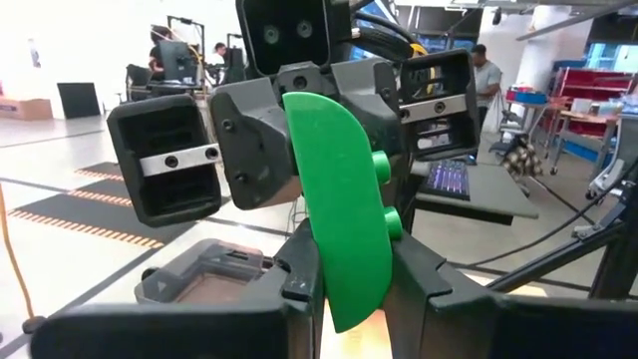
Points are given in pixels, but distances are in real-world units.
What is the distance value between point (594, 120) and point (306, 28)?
5324mm

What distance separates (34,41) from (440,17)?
21.123 ft

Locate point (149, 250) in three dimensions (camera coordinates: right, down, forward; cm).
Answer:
(-122.9, 48.5, 228.6)

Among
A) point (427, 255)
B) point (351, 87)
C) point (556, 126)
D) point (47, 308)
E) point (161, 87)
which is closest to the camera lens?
point (427, 255)

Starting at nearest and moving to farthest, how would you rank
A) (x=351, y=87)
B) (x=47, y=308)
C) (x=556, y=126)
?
(x=351, y=87) < (x=47, y=308) < (x=556, y=126)

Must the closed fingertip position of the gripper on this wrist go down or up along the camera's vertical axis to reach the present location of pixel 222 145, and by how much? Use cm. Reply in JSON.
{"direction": "up", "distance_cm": 3.6}

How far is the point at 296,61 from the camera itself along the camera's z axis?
0.18 meters

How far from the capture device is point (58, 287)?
1.86 m

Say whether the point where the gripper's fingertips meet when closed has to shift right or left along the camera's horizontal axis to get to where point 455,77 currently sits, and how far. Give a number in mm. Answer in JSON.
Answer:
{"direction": "right", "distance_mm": 61}

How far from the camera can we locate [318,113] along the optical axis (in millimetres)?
85

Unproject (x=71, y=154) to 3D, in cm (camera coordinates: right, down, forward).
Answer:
(-331.2, -37.8, 423.0)

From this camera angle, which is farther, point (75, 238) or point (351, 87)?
point (75, 238)

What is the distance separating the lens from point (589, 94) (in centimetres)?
480.2

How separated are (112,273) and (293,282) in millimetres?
2410

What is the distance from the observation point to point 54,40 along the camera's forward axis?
5.04 metres

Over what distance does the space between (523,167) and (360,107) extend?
15.637 ft

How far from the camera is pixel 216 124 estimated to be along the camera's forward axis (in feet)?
0.48

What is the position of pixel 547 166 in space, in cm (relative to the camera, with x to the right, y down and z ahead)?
(343.9, -25.2, 486.9)

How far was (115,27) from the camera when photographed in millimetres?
5122

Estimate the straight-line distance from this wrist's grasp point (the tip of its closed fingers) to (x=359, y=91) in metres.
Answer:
0.08

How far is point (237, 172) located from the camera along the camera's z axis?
14.6cm

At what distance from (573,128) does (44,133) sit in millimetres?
8026

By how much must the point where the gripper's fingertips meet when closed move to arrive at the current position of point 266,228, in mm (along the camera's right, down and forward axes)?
(-477, 373, 2638)

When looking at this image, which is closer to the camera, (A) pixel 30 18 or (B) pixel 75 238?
(B) pixel 75 238

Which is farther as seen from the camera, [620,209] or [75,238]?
[75,238]

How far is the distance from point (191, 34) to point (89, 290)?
4.12 metres

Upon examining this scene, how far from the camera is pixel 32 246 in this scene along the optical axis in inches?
87.66
